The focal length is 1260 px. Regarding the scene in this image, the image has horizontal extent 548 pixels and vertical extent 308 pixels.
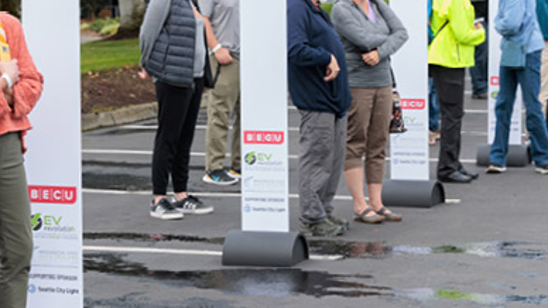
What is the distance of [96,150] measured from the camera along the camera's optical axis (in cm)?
1491

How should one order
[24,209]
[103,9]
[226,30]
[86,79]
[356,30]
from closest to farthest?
[24,209] → [356,30] → [226,30] → [86,79] → [103,9]

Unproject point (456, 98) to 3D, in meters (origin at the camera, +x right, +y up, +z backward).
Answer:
(1.69, 0.52, -11.76)

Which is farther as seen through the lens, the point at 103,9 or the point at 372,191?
the point at 103,9

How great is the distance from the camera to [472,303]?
285 inches

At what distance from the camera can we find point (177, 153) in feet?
34.7

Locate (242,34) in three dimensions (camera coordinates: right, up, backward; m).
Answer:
(-0.21, 0.79, -8.31)

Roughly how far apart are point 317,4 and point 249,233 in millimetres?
1746

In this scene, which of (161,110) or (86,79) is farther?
(86,79)

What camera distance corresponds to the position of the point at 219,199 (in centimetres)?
1124

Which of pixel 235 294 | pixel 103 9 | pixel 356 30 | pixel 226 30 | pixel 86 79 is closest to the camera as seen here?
pixel 235 294

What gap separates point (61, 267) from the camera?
614cm

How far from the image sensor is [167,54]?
10121mm

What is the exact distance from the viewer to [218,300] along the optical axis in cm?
742

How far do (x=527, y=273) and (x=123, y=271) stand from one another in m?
2.59

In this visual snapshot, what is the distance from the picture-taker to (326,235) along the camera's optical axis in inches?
368

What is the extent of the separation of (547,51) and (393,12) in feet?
13.6

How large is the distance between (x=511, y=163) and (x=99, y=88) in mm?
8621

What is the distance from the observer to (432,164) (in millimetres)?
13189

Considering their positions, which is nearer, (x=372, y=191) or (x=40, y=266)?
(x=40, y=266)

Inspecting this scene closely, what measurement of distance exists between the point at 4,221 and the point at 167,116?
14.9 ft

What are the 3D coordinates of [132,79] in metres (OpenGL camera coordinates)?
(-2.39, 1.25, -21.15)

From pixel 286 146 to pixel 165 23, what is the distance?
7.39 ft
